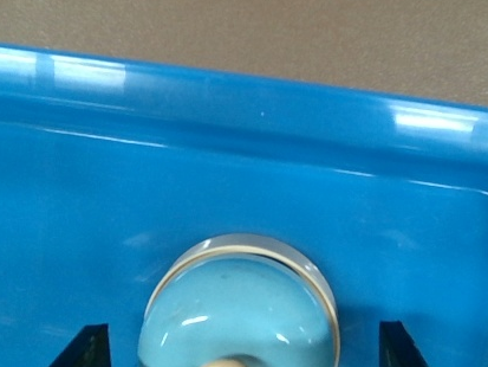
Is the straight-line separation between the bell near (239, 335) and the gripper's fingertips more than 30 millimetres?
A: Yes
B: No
A
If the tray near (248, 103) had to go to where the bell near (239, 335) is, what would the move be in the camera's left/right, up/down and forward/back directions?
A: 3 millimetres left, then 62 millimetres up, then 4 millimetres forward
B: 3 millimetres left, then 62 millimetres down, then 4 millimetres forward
B
